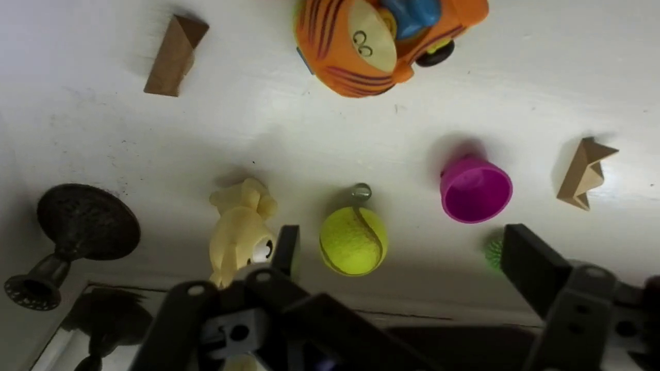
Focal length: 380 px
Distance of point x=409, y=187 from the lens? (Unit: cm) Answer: 35.8
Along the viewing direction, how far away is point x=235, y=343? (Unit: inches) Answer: 4.5
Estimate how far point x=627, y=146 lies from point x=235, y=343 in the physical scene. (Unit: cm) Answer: 37.4
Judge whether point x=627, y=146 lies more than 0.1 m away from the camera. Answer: yes
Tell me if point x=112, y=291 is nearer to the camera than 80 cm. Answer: yes
